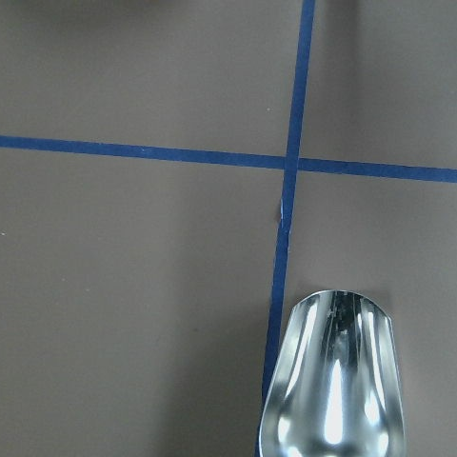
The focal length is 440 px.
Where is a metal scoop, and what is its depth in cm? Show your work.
Position in the image: (332, 405)
Opposite edges: (274, 373), (397, 373)
Size in the image = 397 − 274 = 123 px
Physical size ≈ 8.7 cm
Depth = focal length × physical size ÷ size in the image = 440 × 8.7 ÷ 123 = 31.1 cm
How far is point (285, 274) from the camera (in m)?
0.342
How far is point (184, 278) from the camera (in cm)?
35.3
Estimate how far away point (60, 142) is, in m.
0.371
